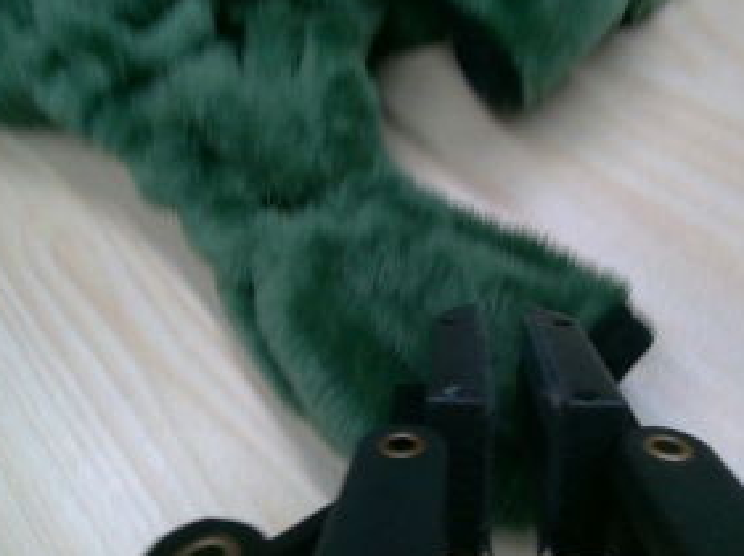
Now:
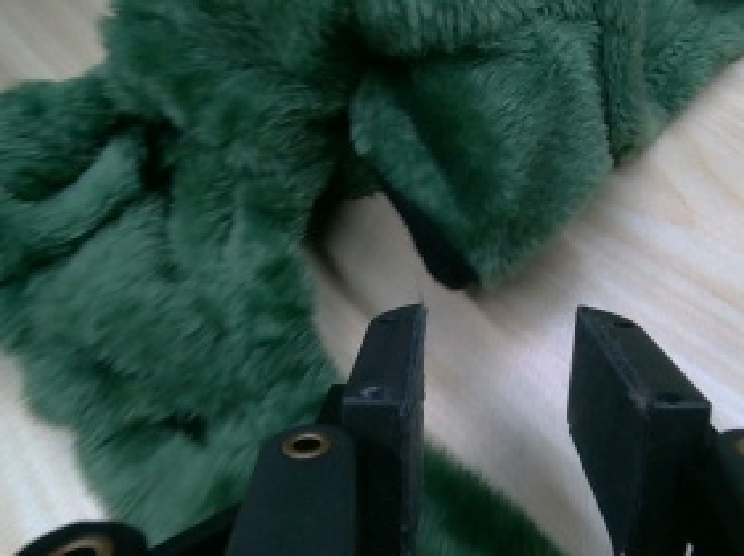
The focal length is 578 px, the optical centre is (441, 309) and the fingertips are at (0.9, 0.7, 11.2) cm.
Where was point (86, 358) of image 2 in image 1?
[194, 141]
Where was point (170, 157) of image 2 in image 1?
[237, 11]
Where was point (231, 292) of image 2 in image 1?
[309, 98]
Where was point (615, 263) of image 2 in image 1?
[628, 98]
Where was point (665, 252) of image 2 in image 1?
[671, 90]
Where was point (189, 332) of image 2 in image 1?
[278, 123]
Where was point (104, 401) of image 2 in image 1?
[207, 181]
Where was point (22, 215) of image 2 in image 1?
[125, 35]
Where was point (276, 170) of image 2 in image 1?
out of view
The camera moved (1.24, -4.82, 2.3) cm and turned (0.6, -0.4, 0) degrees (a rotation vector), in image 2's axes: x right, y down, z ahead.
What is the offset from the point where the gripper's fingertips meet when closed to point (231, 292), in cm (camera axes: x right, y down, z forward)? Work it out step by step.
Same point in image 1: (309, 98)
Lens distortion: small
Without the rotation = (309, 98) rotated by (-0.6, 0.4, 0) degrees = (314, 105)
Parallax in y = 105 - 292 = -187 px
Pixels from centre = 105 - 309 = -204 px
Depth = (focal length * move down - pixels from centre * move ahead) / parallax = (578 * (-4.82) - (-204) * 2.3) / (-187) = (-2785.96 - (-469.2)) / (-187) = -2316.76 / (-187) = 12.4 cm
Right of the camera = (x - centre x) * depth / focal length = (231 - 441) * 12.4 / 578 = -4.5 cm
Down from the camera = (y - centre y) * depth / focal length = (292 - 309) * 12.4 / 578 = -0.4 cm
From the fingertips = (right, down, depth) - fingertips = (-4.5, -0.4, 12.4) - (0.9, 0.7, 11.2) = (-5.4, -1.1, 1.2) cm
Between the fingers? no
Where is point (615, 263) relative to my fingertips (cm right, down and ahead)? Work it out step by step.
Same point in image 1: (628, 98)
Lens distortion: small
Without the rotation = (628, 98) rotated by (-0.6, 0.4, 0) degrees = (632, 104)
Parallax in y = 104 - 263 = -159 px
Pixels from centre = 104 - 309 = -205 px
Depth = (focal length * move down - pixels from centre * move ahead) / parallax = (578 * (-4.82) - (-205) * 2.3) / (-159) = (-2785.96 - (-471.5)) / (-159) = -2314.46 / (-159) = 14.6 cm
Right of the camera = (x - centre x) * depth / focal length = (615 - 441) * 14.6 / 578 = 4.4 cm
Down from the camera = (y - centre y) * depth / focal length = (263 - 309) * 14.6 / 578 = -1.2 cm
From the fingertips = (right, down, depth) - fingertips = (4.4, -1.2, 14.6) - (0.9, 0.7, 11.2) = (3.5, -1.9, 3.4) cm
Between the fingers? no
